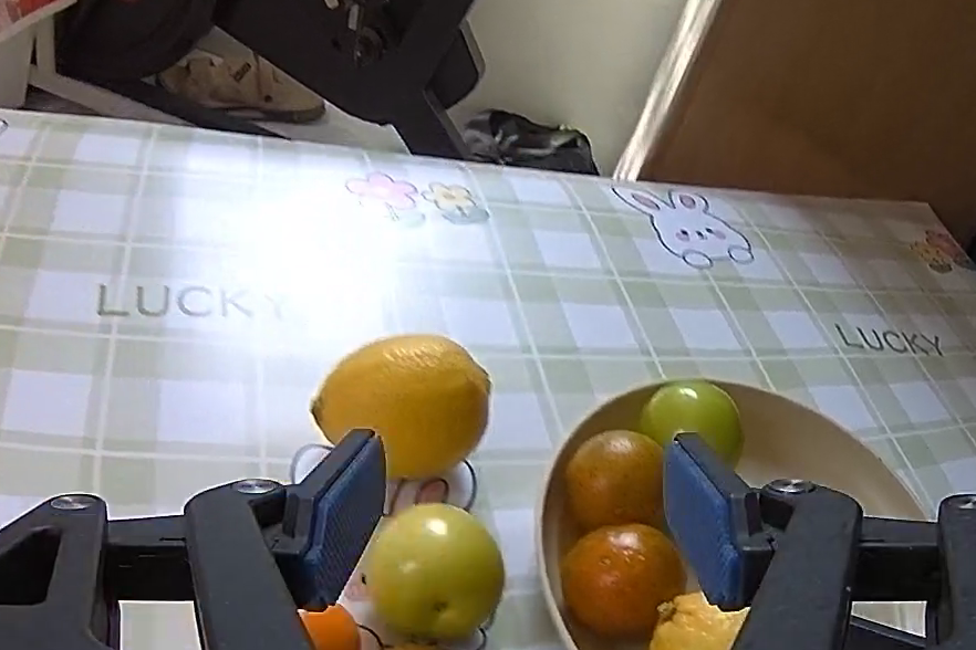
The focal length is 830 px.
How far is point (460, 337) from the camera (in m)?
0.383
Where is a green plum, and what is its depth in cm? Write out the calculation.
Location: (689, 407)
Edges: (647, 403), (741, 430)
Span in the image = sqrt((741 - 647)^2 + (430 - 403)^2) = 98 px
True span ≈ 4.0 cm
Distance = focal length * true span / span in the image = 830 * 4.0 / 98 = 33.9 cm
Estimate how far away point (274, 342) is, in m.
0.345
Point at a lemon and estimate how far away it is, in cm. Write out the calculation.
Location: (418, 392)
Edges: (338, 363), (480, 439)
Span in the image = sqrt((480 - 338)^2 + (439 - 363)^2) = 161 px
True span ≈ 5.8 cm
Distance = focal length * true span / span in the image = 830 * 5.8 / 161 = 29.9 cm
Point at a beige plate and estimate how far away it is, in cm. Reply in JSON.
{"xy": [788, 437], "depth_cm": 36.7}
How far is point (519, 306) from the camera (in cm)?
41.2
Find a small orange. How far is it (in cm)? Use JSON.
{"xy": [622, 572], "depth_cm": 25.9}
